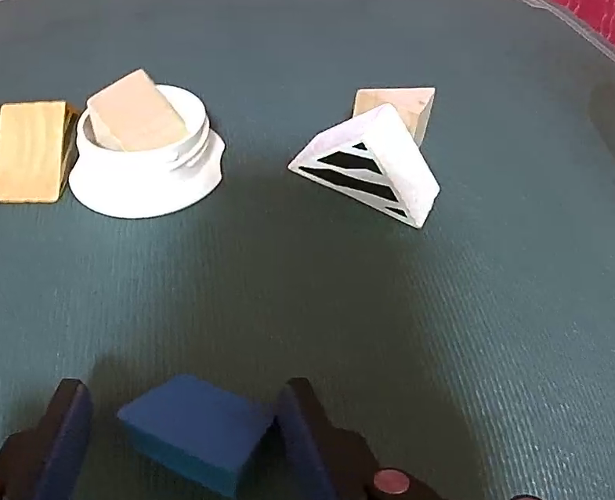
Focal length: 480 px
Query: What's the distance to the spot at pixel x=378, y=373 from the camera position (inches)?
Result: 5.5 in
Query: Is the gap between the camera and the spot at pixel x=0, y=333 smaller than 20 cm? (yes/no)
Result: yes
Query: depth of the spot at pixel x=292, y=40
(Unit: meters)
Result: 0.285 m
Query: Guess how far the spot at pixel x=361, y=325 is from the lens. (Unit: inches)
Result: 5.9 in
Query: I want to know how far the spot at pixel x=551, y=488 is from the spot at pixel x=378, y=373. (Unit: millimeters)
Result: 68 mm
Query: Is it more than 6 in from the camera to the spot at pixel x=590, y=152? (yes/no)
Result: yes
